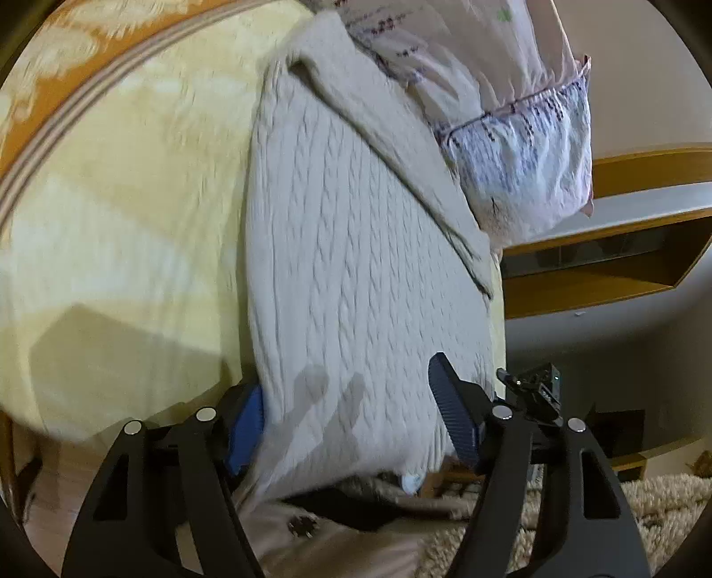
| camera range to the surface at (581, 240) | 79.3 cm. |
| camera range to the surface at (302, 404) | 12.1 cm. |
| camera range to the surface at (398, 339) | 20.1 cm. |
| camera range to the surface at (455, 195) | 43.8 cm. |
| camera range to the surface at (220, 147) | 10.9 cm. |
